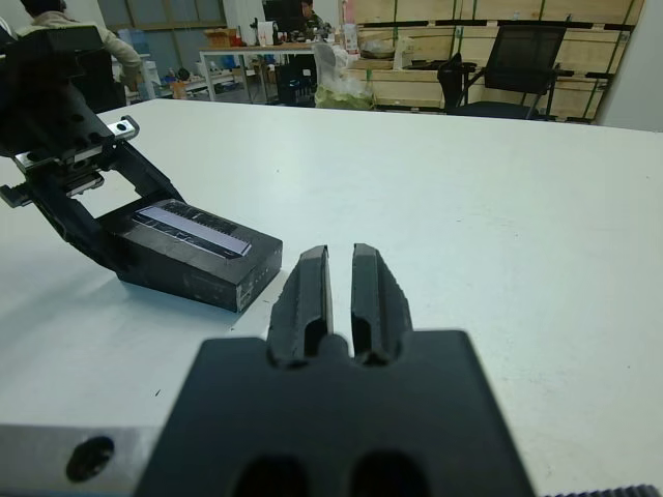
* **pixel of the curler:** not in frame
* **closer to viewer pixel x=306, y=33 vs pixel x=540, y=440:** pixel x=540, y=440
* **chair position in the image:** x=517, y=71
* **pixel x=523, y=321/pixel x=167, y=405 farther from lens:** pixel x=523, y=321
